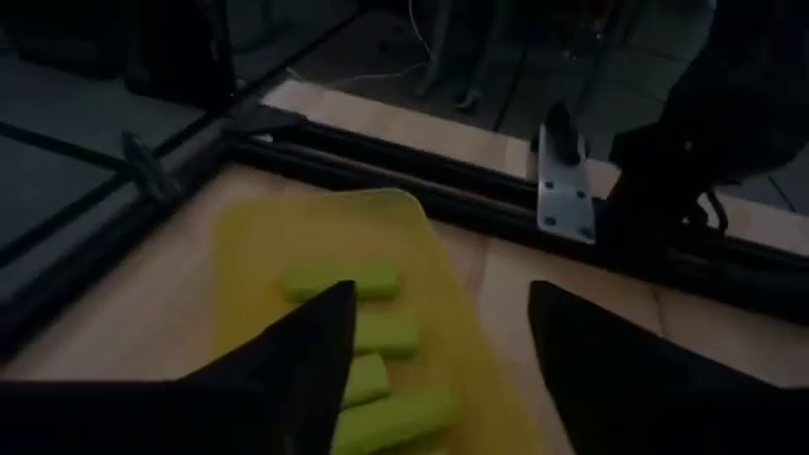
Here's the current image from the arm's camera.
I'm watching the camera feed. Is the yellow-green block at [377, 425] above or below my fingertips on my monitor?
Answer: In the shot, the yellow-green block at [377, 425] is below the fingertips.
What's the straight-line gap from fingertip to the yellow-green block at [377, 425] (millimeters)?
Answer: 117 millimeters in a straight line.
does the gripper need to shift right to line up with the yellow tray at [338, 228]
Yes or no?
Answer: no
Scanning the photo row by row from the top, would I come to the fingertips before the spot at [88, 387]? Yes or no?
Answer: Yes.
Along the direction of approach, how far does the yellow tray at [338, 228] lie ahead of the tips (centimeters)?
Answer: 16.1 centimeters more.
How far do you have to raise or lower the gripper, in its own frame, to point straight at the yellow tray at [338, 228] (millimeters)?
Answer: The up/down offset of the yellow tray at [338, 228] from the tool axis, in the gripper frame, is 36 millimeters down.
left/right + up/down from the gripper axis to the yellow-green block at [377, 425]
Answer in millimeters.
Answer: You'd move 25 millimeters to the left and 100 millimeters down.
